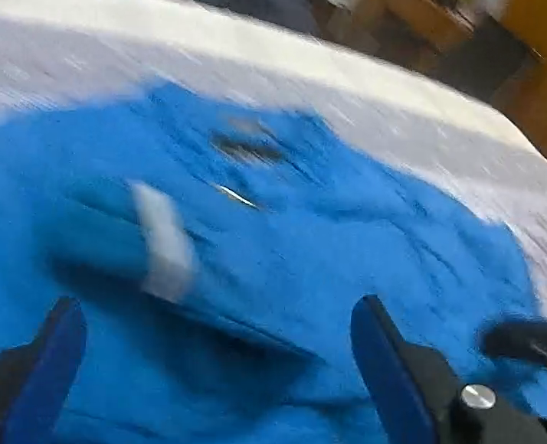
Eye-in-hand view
Q1. Find the depth of the point at (497,89). Answer in a sentence.
A1. The z-distance from the camera to the point at (497,89) is 189.1 centimeters.

Q2. how far away is the point at (162,422) from the camera in this shot
Answer in a sentence.
A2. The camera sees the point at (162,422) at a depth of 19.6 centimeters.

Q3. Of the two, the point at (64,375) and the point at (325,145), which is closest to the camera? Answer in a sentence.
A3. In this photo, of the point at (64,375) and the point at (325,145), the one closer to the camera is the point at (64,375).

Q4. i need the depth for the point at (269,142)
Answer in a sentence.
A4. The range from the camera to the point at (269,142) is 43.3 centimeters.

